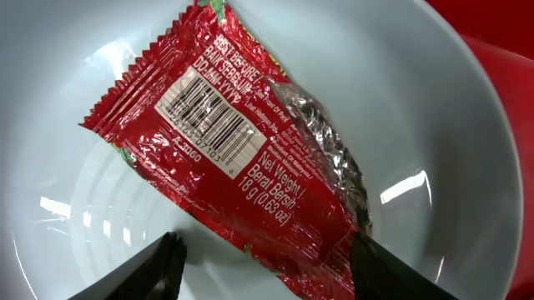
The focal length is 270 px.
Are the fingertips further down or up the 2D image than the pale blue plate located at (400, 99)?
down
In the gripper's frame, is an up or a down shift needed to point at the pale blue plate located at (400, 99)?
up
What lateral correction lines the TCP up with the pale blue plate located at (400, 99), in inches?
right by 1.7in
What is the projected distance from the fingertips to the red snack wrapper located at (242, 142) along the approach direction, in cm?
roughly 0.8cm
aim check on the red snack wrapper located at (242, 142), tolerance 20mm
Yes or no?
no
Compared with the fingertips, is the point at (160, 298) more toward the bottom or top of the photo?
bottom
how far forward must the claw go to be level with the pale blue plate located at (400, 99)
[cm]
roughly 1.5cm
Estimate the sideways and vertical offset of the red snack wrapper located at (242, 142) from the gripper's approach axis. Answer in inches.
left by 0.3in and up by 1.4in
